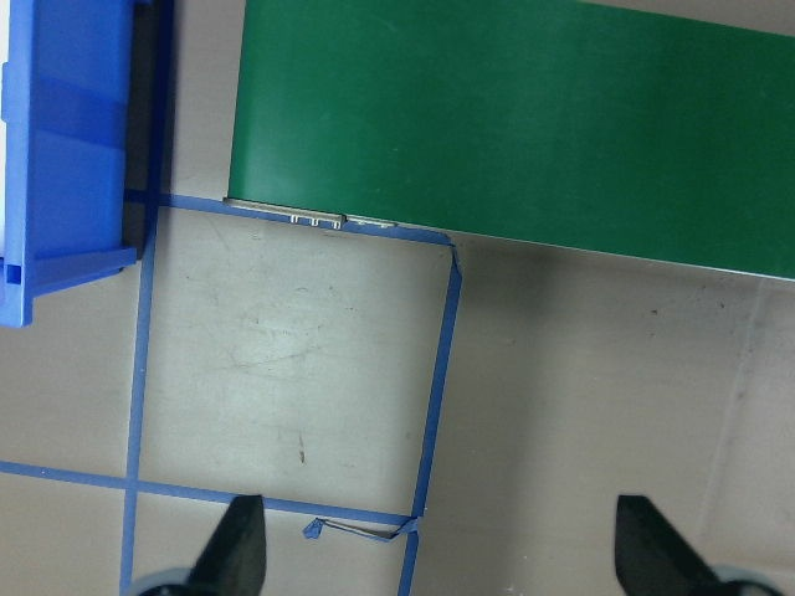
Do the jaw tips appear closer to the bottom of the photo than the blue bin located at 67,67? Yes.
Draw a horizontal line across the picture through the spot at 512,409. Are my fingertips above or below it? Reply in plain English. In the picture, the fingertips are below the spot at 512,409.
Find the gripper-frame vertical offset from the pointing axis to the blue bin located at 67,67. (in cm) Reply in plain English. It's 17.5 centimeters up.
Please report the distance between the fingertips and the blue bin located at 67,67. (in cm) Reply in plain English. I estimate 34.1 centimeters.
